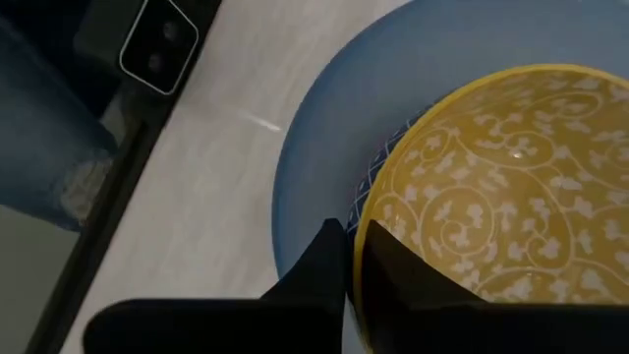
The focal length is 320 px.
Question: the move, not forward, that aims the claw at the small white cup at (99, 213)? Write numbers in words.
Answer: not in frame

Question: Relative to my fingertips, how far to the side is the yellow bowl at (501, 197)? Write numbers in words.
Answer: seven centimetres to the right

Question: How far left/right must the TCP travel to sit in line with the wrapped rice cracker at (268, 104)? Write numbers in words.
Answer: wrapped rice cracker not found

